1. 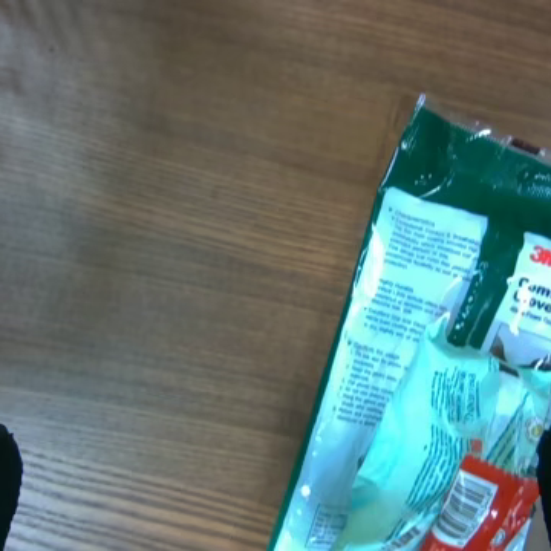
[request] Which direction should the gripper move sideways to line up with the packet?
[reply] right
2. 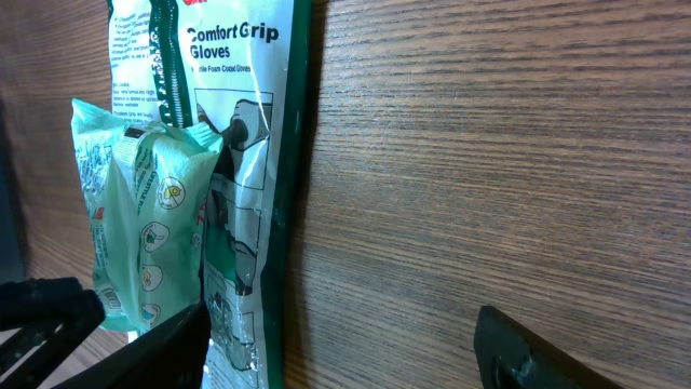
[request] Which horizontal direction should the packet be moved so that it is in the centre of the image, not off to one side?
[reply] right
